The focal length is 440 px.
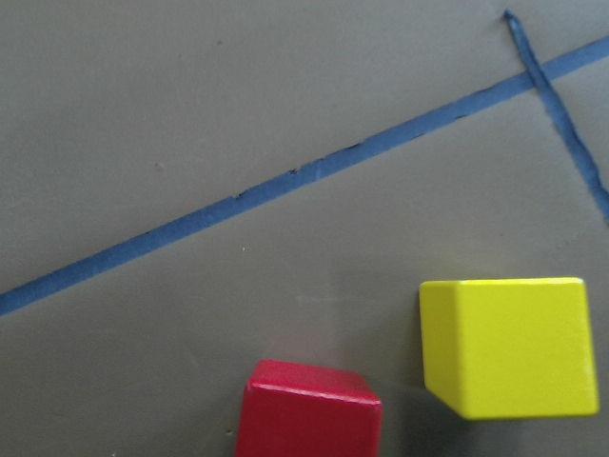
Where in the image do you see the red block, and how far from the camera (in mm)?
(309, 410), 156 mm

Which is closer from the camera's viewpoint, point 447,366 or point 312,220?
point 447,366

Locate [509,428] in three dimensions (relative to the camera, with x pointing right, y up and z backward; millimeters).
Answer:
(94, -91, -204)

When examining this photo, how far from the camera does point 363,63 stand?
0.225m

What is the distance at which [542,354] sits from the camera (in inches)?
6.18

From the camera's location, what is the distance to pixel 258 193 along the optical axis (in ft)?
0.710

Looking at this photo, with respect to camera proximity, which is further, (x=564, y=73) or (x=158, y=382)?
(x=564, y=73)

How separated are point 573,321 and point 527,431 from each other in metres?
0.075

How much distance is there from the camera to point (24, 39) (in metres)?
0.224

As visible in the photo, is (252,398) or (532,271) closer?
(252,398)

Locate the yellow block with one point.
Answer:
[509, 347]

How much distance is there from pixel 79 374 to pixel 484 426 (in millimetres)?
189

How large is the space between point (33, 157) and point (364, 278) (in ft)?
0.565

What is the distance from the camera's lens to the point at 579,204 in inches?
8.57

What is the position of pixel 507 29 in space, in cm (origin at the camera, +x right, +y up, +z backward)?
(10.5, 10.5, -22.9)

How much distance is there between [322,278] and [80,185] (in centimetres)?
12.6

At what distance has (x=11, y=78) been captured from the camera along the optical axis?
0.222 metres

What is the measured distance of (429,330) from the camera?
0.634 feet

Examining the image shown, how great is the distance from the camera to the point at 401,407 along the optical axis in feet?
0.669
